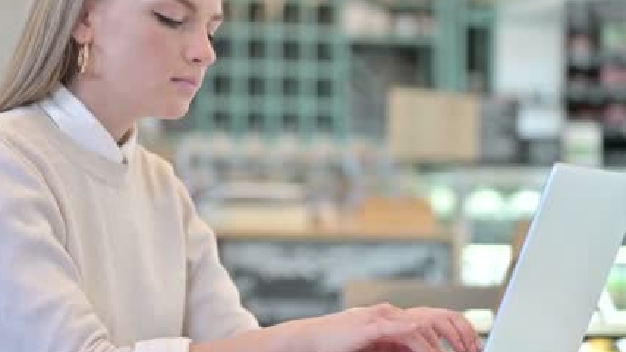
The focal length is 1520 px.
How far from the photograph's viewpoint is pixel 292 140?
10772 mm

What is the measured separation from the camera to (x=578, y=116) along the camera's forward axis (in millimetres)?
10131

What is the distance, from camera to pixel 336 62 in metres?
11.1

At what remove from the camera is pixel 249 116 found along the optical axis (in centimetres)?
1100

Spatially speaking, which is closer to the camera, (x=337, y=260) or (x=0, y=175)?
(x=0, y=175)

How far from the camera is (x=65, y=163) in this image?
1.76 meters

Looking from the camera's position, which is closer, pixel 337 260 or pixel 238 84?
pixel 337 260

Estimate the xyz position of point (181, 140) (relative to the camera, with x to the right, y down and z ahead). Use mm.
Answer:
(-909, -247, 10479)

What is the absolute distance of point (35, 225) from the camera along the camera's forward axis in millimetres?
1615

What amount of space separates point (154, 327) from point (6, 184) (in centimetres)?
30

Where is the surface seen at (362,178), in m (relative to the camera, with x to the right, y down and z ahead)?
(0.26, 0.01, 7.81)

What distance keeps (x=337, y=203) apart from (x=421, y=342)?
557cm

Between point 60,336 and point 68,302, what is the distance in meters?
0.04

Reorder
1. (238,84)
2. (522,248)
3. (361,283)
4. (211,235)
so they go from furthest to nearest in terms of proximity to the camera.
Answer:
(238,84), (361,283), (211,235), (522,248)

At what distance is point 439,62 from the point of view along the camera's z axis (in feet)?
37.1

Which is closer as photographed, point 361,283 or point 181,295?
point 181,295

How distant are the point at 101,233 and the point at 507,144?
262 inches

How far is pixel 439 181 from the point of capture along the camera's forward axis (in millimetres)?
8019

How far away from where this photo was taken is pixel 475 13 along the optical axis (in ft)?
37.5

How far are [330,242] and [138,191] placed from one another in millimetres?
4324

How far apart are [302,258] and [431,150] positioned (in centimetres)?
82

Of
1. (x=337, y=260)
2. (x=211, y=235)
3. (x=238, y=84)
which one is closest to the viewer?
(x=211, y=235)

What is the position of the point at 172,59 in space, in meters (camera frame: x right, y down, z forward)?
(-0.16, -0.13, 1.73)
